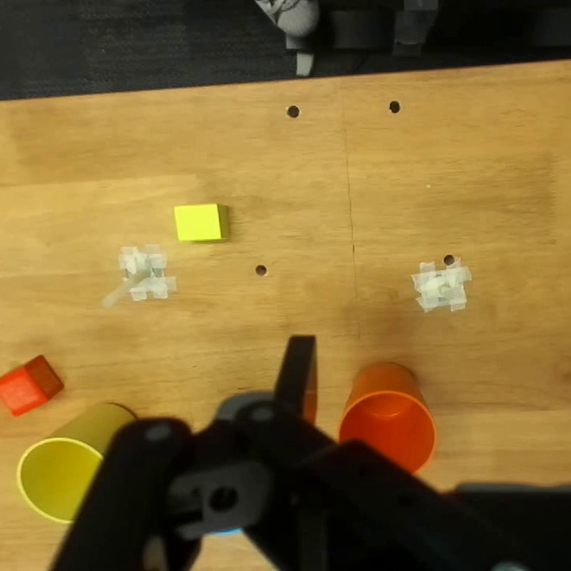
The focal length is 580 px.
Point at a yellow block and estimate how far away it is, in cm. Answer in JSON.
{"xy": [202, 219], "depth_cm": 46.0}
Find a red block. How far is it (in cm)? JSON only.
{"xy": [26, 387], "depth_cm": 50.0}
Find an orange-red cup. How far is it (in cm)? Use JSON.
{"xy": [385, 419], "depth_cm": 52.7}
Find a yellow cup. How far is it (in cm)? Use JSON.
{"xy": [61, 461], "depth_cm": 50.6}
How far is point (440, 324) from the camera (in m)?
0.506
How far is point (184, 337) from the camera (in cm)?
51.6
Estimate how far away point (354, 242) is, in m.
0.490
